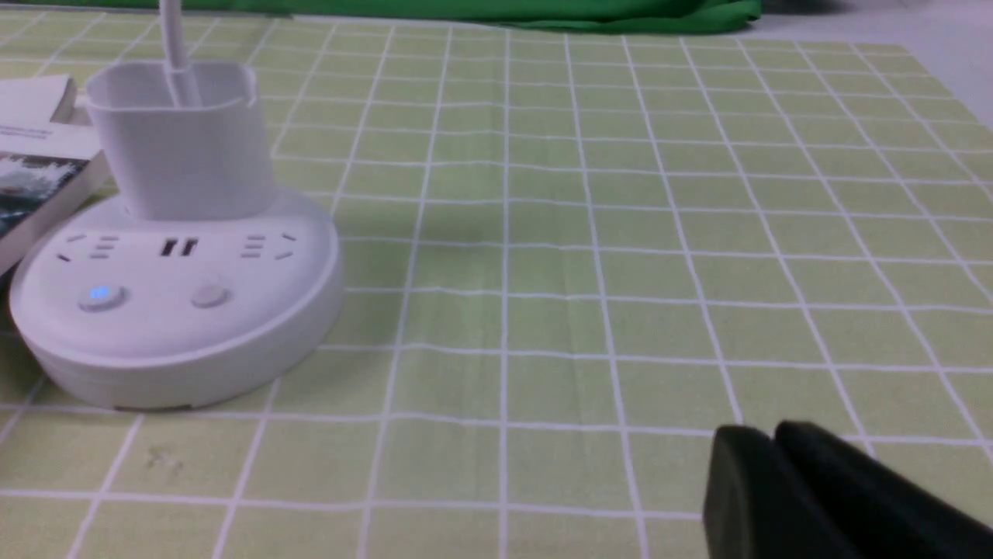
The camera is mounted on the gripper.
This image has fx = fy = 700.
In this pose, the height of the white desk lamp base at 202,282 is 8.9 cm.
